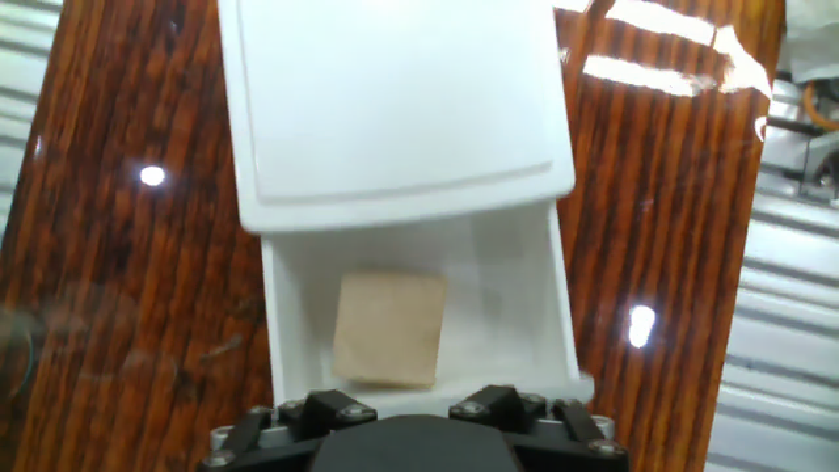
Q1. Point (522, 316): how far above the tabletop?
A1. 0.108 m

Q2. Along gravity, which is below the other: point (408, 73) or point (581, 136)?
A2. point (581, 136)

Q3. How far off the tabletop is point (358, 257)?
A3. 0.105 m

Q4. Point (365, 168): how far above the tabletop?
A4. 0.199 m

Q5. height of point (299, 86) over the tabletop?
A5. 0.198 m

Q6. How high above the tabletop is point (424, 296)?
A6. 0.163 m

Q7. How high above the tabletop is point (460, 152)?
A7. 0.199 m

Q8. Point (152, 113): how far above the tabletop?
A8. 0.000 m

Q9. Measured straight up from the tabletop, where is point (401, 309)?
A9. 0.164 m

